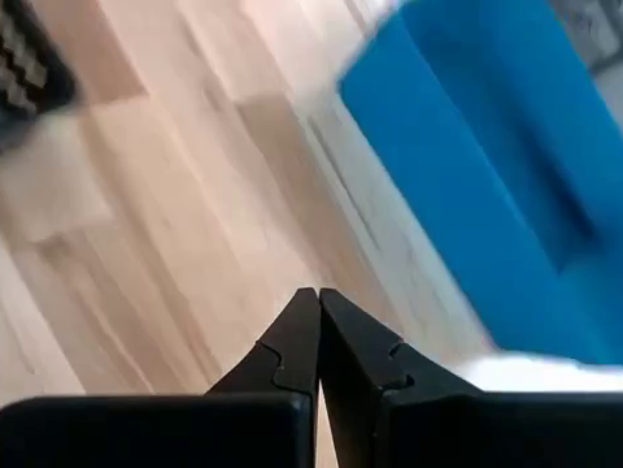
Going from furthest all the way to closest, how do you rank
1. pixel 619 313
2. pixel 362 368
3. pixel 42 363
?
pixel 619 313 → pixel 42 363 → pixel 362 368

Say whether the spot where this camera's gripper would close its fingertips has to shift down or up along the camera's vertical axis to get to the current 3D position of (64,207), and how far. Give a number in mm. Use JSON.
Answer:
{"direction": "up", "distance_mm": 30}

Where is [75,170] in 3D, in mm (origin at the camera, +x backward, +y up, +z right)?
(-183, 28, -106)

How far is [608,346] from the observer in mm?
267

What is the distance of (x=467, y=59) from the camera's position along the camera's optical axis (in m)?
0.382

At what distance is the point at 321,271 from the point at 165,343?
94mm

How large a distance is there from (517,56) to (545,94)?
0.040m

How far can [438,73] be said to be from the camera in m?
0.351

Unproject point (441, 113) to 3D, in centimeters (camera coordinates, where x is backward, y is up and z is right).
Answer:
(-23.6, 6.6, 7.1)

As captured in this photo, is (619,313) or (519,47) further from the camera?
(519,47)

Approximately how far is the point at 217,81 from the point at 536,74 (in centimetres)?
27.5

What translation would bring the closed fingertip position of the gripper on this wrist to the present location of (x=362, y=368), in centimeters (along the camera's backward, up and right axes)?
(4.4, -0.2, 0.5)

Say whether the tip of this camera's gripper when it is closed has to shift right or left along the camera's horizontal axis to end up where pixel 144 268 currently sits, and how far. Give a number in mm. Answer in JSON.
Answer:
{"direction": "left", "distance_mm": 79}

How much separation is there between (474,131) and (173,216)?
0.265 metres

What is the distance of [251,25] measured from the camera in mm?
261

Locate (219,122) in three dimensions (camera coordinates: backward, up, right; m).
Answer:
(-0.230, 0.061, -0.051)

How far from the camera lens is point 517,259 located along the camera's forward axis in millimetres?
253

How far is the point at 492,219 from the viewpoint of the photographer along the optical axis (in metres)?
0.249

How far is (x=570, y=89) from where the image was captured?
0.354 meters

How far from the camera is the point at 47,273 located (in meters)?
0.166

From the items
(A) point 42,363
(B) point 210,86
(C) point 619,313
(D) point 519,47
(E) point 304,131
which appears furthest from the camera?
(D) point 519,47

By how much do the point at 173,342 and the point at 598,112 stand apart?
365 mm

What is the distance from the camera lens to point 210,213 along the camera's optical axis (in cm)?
21.3

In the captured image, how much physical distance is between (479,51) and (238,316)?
12.62 inches

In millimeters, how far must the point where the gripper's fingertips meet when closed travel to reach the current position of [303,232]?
132

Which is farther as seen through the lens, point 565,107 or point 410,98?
point 565,107
